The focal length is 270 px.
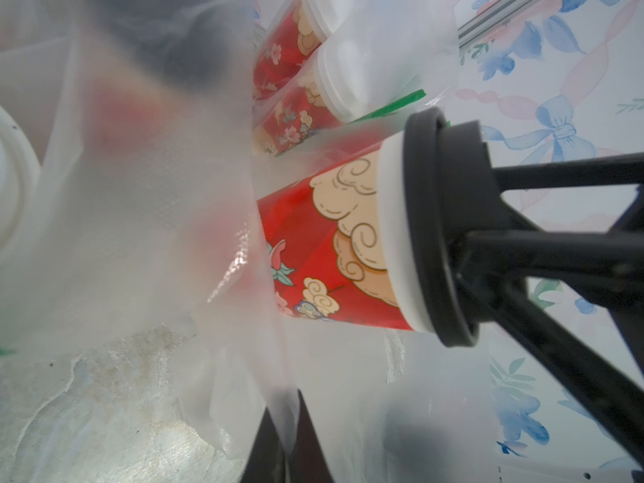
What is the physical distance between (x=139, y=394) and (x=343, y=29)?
414 mm

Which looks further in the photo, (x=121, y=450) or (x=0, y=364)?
(x=121, y=450)

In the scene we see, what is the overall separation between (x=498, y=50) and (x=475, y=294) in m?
0.81

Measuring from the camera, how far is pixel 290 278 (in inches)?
4.91

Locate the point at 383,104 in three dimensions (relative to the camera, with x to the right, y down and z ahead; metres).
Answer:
(0.065, -0.141, 0.311)

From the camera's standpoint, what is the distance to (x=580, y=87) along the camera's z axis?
597 mm

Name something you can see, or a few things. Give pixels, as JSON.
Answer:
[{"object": "clear plastic carrier bag", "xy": [160, 250]}]

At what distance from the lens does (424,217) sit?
8.2 cm

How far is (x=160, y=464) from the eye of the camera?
0.793 ft

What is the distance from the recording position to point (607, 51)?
1.894 ft

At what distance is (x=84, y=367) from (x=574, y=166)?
1.123 feet

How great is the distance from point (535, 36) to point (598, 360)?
31.31 inches

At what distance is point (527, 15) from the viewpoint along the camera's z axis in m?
0.64

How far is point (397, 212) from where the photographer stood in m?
0.09

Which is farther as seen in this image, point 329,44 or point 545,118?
point 545,118

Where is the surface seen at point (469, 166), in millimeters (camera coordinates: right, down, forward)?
(42, -20, 84)

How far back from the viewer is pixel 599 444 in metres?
0.59

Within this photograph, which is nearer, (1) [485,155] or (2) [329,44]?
(1) [485,155]
